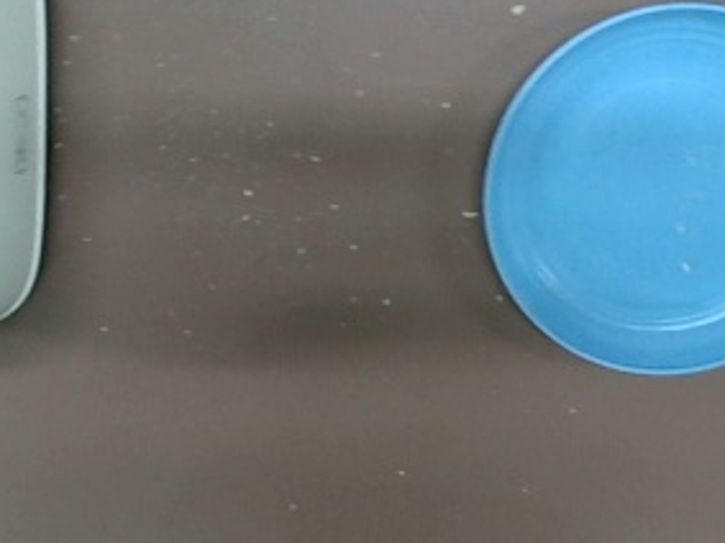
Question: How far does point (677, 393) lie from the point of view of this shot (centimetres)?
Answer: Estimated at 56.5 cm.

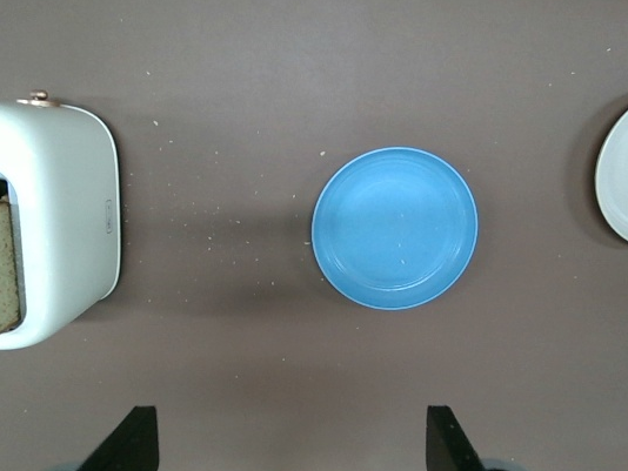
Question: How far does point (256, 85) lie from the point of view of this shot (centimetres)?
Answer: Estimated at 52.6 cm.

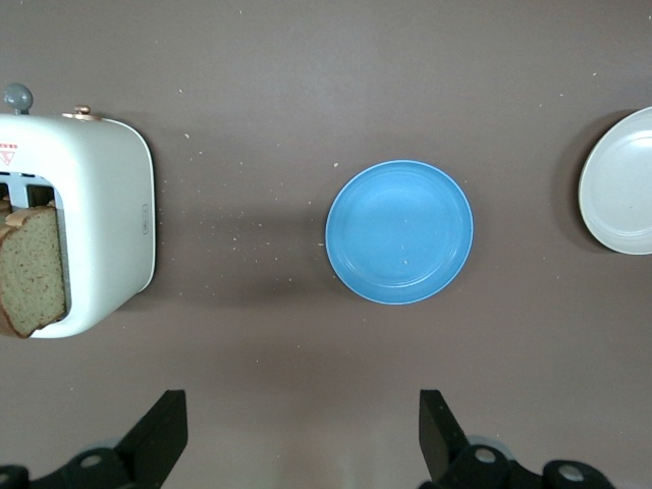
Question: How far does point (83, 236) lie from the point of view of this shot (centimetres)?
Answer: Estimated at 38.1 cm.

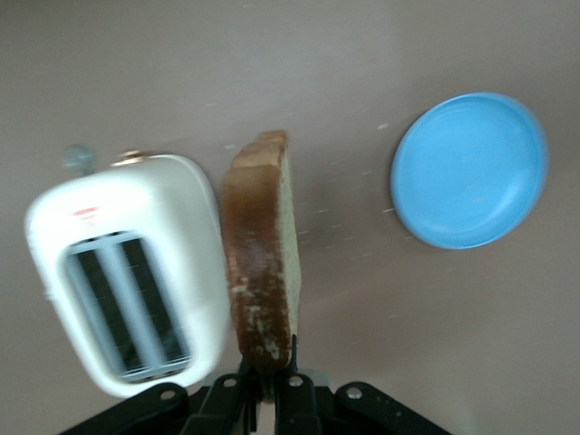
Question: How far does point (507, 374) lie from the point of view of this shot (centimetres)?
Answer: Estimated at 56.0 cm.

